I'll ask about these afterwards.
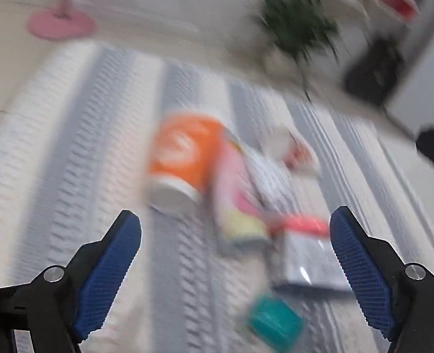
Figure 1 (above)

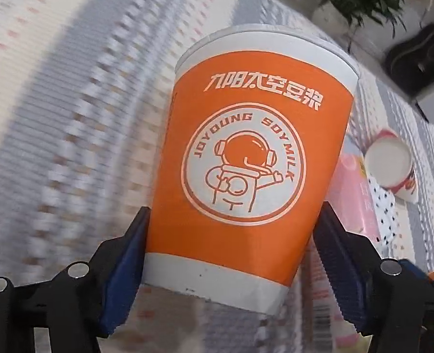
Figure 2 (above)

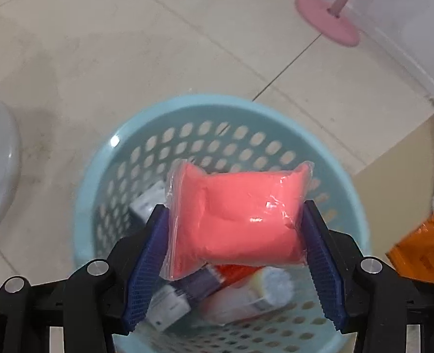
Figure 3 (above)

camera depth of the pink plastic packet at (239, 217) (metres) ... 0.125
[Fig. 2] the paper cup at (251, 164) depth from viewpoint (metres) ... 0.090
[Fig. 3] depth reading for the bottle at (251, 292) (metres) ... 0.310
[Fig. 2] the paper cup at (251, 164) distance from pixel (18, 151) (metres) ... 0.104
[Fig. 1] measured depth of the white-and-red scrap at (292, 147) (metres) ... 0.393
